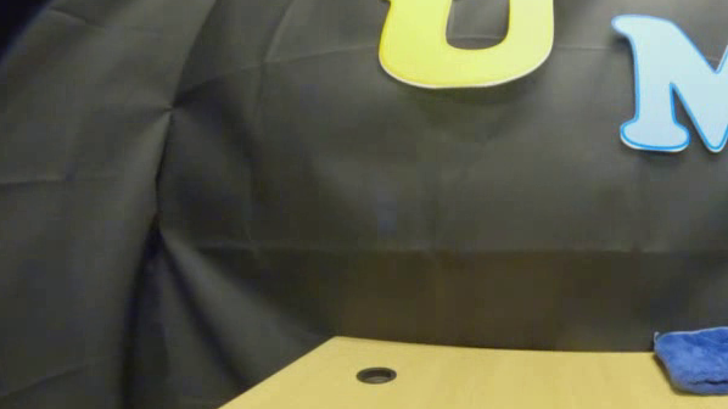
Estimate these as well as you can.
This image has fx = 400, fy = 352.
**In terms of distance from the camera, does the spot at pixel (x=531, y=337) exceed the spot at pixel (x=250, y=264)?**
no

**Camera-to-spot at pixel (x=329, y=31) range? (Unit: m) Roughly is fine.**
0.71 m

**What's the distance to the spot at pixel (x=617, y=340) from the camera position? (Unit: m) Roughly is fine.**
0.50 m

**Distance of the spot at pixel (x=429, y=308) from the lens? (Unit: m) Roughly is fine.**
0.63 m

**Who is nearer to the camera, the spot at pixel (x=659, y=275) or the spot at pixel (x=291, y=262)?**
the spot at pixel (x=659, y=275)

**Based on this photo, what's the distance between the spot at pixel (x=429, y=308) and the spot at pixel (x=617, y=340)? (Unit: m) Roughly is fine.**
0.33 m

